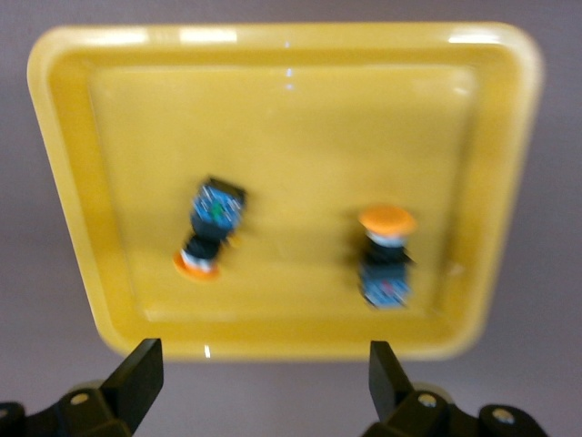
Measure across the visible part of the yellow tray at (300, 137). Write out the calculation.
Physical size ≈ 26.7 cm
Opposite edges: (284, 24), (287, 359)
Size in the image = sqrt((287 - 284)^2 + (359 - 24)^2) = 335 px
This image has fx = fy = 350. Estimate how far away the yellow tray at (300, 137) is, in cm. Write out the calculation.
Depth = focal length * physical size / size in the image = 350 * 26.7 / 335 = 27.9 cm
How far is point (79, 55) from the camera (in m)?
0.234
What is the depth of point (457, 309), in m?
0.309
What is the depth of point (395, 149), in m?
0.278
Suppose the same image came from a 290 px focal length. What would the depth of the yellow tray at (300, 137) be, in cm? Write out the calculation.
Depth = focal length * physical size / size in the image = 290 * 26.7 / 335 = 23.1 cm
